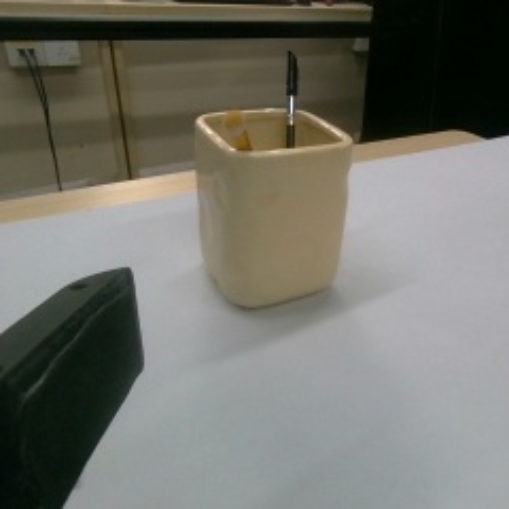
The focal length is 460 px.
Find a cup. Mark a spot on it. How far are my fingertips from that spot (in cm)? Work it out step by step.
Where the fingertips would meet: pixel (352, 280), depth ~ 11.2 cm
Cup: pixel (270, 187), depth ~ 25.5 cm
Forward = object depth - fingertip depth = 25.5 - 11.2 = 14.3 cm
Right of the fingertips ~ -3.2 cm
Down from the fingertips ~ -4.3 cm
Distance = sqrt(forward**2 + right**2 + down**2) = sqrt(14.3**2 + (-3.2)**2 + (-4.3)**2) = 15.3 cm
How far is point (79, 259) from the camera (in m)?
0.34
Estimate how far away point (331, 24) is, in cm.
124.4
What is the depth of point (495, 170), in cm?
56.2
